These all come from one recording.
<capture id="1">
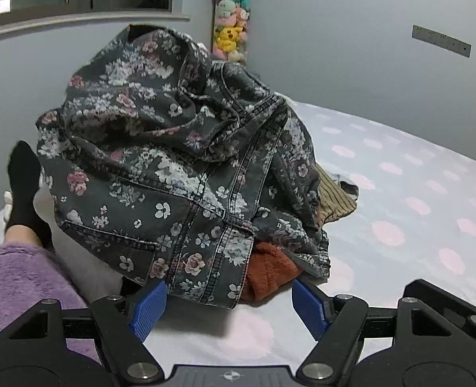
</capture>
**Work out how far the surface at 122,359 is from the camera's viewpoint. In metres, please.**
0.060

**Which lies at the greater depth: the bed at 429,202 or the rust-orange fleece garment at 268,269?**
bed

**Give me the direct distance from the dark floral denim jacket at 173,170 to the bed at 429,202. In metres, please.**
0.595

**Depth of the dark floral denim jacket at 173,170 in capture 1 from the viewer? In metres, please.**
0.310

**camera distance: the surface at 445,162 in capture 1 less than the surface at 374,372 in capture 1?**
no

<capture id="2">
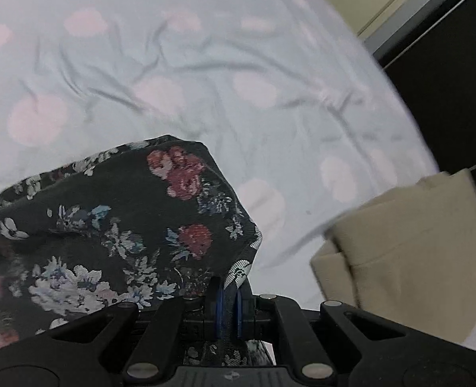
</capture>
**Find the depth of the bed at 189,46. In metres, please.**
0.369

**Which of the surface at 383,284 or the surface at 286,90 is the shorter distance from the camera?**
surface at 383,284

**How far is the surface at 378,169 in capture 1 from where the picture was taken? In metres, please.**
0.702

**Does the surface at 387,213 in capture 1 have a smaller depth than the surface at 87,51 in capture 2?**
no

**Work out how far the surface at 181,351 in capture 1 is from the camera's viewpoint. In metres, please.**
0.284

